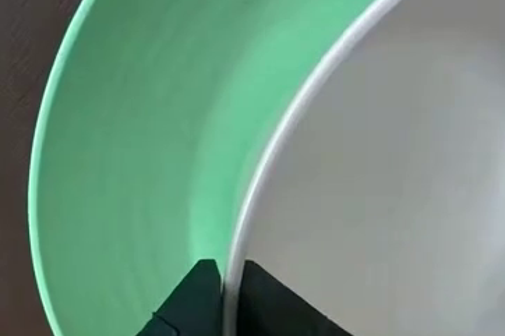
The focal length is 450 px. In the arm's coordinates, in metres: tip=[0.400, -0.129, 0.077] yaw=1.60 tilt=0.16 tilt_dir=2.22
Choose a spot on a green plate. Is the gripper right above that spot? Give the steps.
Green plate: at (204, 32)
Going straight down, the gripper lands at: (195, 210)
Error right in the image ≈ 0.003 m
Error up in the image ≈ 0.064 m
Image right, in the arm's axes = (cos(yaw), sin(yaw)) = (cos(1.60), sin(1.60)) = (-0.029, 1.000)
Image up, in the arm's axes = (-sin(yaw), cos(yaw)) = (-1.000, -0.029)
Move = error right × image right + error up × image up = 0.003 × (-0.029, 1.000) + 0.064 × (-1.000, -0.029) = (-0.064, 0.001) m
Goal = tip + move = (0.400, -0.129) + (-0.064, 0.001) = (0.336, -0.128) m
Distance to move = √((-0.064)² + 0.001²) = 0.064 m
Lined up (within 0.02 m)? 0.064 ≥ 0.02, so no
